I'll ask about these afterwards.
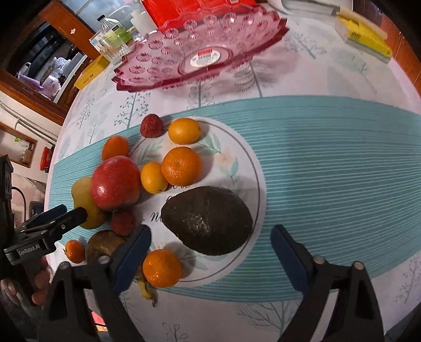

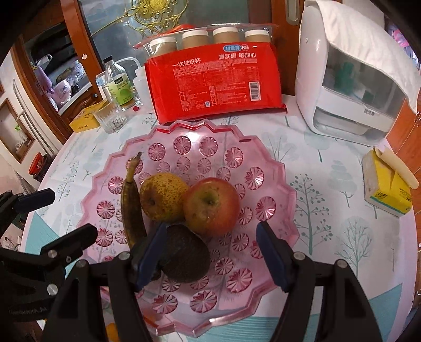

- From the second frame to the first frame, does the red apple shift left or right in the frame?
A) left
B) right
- A
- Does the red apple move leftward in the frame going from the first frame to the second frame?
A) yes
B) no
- B
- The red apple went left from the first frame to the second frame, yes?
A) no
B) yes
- A
